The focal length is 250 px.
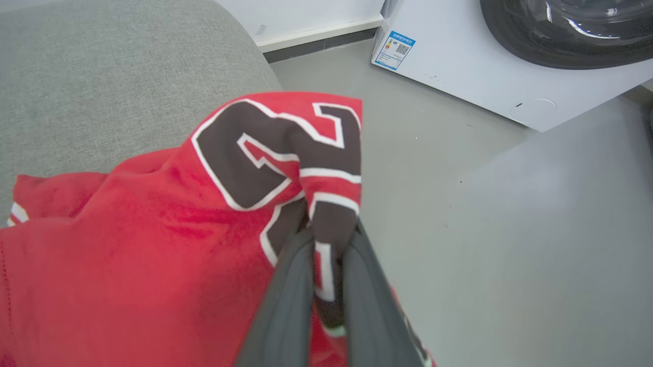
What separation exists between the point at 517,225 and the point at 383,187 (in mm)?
333

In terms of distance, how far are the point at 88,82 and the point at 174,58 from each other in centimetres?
6.9

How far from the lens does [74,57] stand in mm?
195

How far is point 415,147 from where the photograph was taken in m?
0.587

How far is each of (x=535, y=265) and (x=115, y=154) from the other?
0.741 m

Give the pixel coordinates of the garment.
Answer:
(128, 244)

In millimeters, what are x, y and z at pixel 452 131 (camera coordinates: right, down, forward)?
(325, -125, 629)

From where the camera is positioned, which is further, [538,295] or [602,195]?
[602,195]

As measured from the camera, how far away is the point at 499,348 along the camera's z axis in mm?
447

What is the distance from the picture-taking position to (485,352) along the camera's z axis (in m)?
0.440

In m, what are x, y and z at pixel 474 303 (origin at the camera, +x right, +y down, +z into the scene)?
(0.289, 0.239, 0.471)

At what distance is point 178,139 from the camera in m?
0.192

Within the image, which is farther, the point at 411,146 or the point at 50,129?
the point at 411,146

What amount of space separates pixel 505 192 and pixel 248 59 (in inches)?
25.05

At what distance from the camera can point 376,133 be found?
586 millimetres

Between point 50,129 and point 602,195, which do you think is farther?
point 602,195

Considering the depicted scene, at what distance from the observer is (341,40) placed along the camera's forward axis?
67.5cm

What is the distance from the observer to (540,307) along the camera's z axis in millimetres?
491
